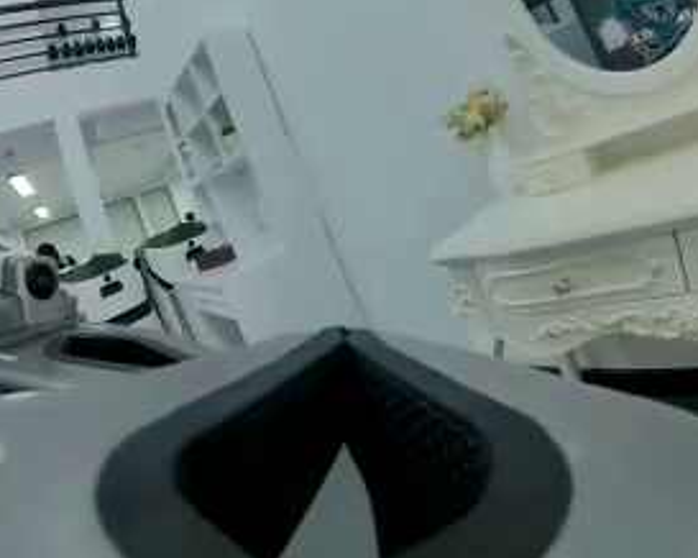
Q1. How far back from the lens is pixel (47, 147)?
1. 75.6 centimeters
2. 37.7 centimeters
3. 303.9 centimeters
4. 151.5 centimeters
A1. 3

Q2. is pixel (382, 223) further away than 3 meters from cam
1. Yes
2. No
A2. 2

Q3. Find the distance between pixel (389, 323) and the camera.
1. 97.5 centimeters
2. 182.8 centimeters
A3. 2

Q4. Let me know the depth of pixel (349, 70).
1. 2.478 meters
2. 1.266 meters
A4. 2

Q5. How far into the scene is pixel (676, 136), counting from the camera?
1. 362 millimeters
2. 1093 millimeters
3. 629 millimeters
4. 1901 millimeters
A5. 3

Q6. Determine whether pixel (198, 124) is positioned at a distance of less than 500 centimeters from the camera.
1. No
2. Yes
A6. 2

